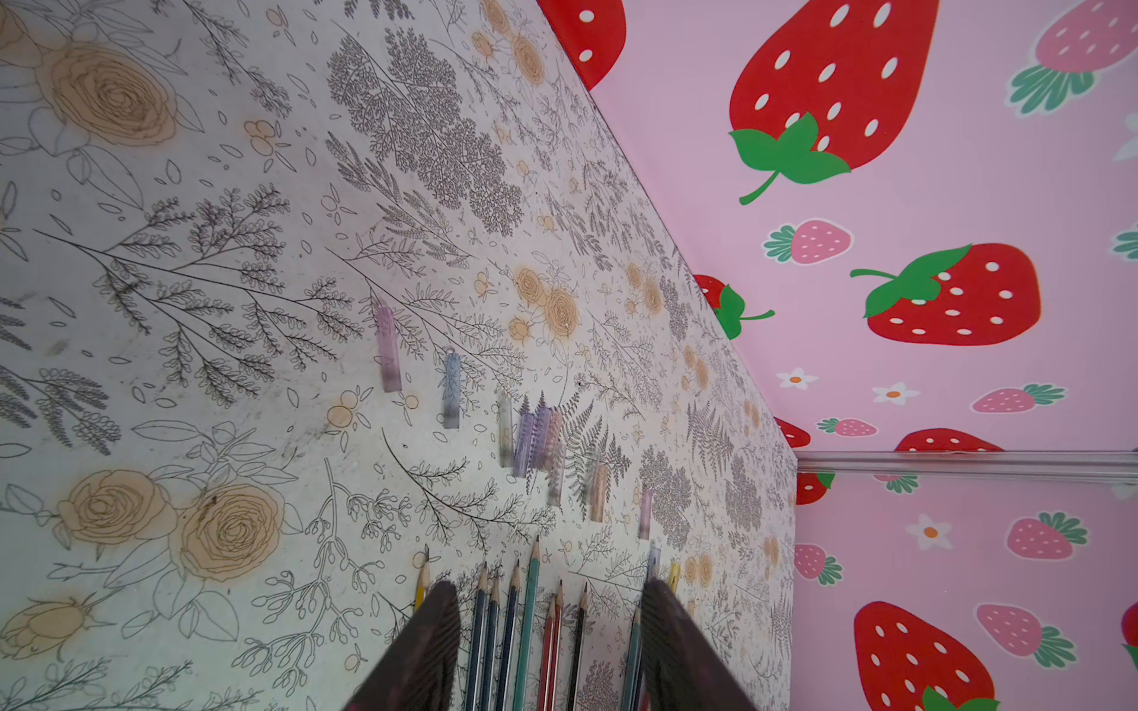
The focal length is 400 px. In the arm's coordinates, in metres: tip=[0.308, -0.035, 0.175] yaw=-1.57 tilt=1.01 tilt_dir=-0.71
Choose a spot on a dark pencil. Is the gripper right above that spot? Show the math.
Dark pencil: pixel (582, 608)
Going straight down, the gripper lands at: (327, 527)
Offset right in the picture ~ 0.198 m
Offset up in the picture ~ -0.078 m
Picture right, in the arm's axes = (cos(yaw), sin(yaw)) = (cos(-1.57), sin(-1.57)) = (0.001, -1.000)
Picture up, in the arm's axes = (-sin(yaw), cos(yaw)) = (1.000, 0.001)
Move = offset right * picture right + offset up * picture up = 0.198 * (0.001, -1.000) + (-0.078) * (1.000, 0.001) = (-0.078, -0.198) m
Target = tip + move = (0.308, -0.035) + (-0.078, -0.198) = (0.230, -0.233) m
Length of the move = sqrt((-0.078)**2 + (-0.198)**2) = 0.213 m
Lined up (within 0.02 m)? 0.213 >= 0.02, so no
